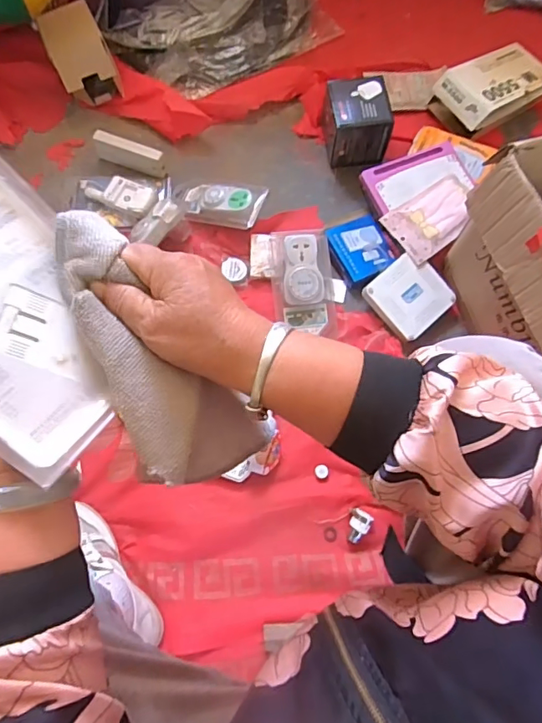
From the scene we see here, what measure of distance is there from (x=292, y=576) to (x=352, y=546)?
0.103 meters

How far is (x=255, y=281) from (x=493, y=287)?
0.406 meters

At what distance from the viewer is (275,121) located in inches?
41.24

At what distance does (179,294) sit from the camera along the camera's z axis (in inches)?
11.13

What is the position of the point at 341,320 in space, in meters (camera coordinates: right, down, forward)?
(0.129, -0.075, 0.898)

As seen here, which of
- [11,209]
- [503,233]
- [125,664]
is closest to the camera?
[11,209]

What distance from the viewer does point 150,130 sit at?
1024 millimetres

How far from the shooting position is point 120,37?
106.9 centimetres

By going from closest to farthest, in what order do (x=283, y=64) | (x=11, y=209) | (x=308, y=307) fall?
1. (x=11, y=209)
2. (x=308, y=307)
3. (x=283, y=64)

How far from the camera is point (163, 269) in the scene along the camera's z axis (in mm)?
292

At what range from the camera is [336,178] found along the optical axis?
1.003 meters

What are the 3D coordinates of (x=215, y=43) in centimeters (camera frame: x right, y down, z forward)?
(-12.1, -69.7, 106.3)

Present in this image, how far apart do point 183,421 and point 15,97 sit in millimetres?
1027

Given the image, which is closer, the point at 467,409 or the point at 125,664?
the point at 467,409

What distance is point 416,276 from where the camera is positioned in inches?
34.62

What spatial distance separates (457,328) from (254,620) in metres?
0.598

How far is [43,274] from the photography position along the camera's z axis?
0.997ft

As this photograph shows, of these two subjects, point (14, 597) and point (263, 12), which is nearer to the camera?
point (14, 597)

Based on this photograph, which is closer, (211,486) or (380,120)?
(211,486)

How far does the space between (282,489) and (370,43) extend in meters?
1.013

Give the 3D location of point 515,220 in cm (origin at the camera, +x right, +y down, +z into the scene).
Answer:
(32.4, -18.7, 64.2)

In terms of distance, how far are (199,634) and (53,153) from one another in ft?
3.018

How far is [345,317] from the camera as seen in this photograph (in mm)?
902
